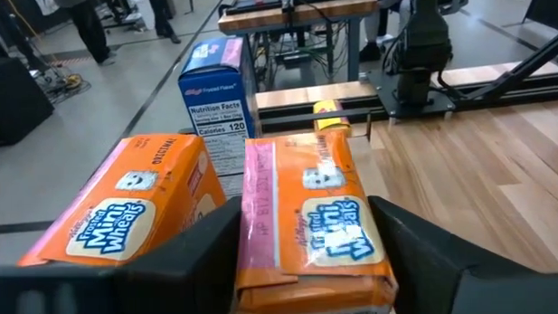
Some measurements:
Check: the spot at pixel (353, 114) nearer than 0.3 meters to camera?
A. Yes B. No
B. No
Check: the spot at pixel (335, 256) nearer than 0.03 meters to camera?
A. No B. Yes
A. No
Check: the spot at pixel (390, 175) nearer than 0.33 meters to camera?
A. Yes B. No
B. No
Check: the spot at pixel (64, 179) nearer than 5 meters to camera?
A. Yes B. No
A. Yes
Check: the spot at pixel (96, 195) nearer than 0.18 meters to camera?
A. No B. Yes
B. Yes
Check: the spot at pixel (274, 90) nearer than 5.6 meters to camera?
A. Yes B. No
A. Yes
